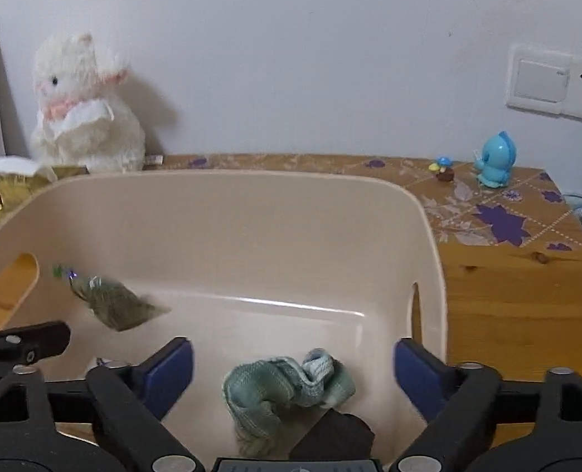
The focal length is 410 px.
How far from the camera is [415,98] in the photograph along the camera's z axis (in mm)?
508

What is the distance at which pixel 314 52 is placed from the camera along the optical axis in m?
0.494

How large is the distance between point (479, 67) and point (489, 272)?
28.2cm

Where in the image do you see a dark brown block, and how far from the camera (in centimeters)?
(336, 438), 20.8 centimeters

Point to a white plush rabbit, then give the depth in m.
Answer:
(85, 109), 0.456 m

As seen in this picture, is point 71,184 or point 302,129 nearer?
point 71,184

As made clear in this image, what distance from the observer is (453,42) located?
1.495 feet

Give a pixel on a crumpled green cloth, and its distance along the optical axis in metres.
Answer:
(286, 393), 0.211 metres

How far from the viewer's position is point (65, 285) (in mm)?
322

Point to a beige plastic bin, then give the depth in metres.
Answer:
[247, 204], 0.294 metres

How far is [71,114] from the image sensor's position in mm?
448

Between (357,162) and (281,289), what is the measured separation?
276mm

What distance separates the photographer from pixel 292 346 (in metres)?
0.301

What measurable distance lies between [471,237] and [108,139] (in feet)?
1.463

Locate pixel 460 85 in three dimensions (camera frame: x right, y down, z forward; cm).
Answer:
(21.8, -19.7, 48.7)

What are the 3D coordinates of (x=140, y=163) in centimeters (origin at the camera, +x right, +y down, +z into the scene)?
(-20.7, -10.1, 54.5)

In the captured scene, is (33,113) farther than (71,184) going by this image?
Yes

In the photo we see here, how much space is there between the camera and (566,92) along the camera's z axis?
0.453 m

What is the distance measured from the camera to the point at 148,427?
67mm

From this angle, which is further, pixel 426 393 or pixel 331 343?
pixel 331 343

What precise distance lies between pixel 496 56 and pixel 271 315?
0.425 m
